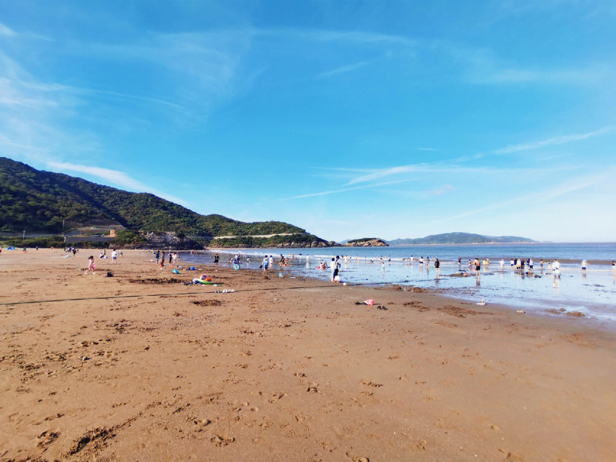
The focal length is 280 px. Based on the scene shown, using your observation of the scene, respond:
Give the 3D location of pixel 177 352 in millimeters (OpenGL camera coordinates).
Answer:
(-3189, -2978, -6880)

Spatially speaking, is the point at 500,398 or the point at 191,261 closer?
the point at 500,398

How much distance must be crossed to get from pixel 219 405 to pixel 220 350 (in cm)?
260

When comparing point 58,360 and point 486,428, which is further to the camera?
point 58,360

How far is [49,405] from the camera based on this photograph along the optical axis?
4.37 meters

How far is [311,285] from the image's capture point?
2072cm

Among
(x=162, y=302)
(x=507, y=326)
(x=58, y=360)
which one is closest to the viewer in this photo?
(x=58, y=360)

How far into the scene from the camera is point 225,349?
7.20 m

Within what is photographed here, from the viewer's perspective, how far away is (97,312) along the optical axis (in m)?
10.3

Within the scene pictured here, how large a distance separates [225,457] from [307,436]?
3.63 ft

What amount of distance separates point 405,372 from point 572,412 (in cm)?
268

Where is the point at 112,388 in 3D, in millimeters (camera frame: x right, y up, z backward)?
(-3493, -2820, -5028)

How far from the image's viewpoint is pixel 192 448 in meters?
3.57

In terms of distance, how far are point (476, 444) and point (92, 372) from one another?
6.82 meters

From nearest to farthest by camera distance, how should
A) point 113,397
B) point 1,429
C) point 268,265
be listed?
point 1,429 → point 113,397 → point 268,265

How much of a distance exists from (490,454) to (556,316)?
11081mm

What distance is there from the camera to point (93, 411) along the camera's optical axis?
14.1 ft

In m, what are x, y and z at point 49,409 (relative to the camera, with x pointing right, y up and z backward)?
(-3.93, -2.73, -4.29)

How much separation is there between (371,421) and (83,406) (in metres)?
4.49

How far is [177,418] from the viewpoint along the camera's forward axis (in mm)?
4202

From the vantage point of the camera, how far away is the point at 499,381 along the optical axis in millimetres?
5727

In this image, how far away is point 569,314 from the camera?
1170 cm

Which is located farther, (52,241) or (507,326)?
(52,241)
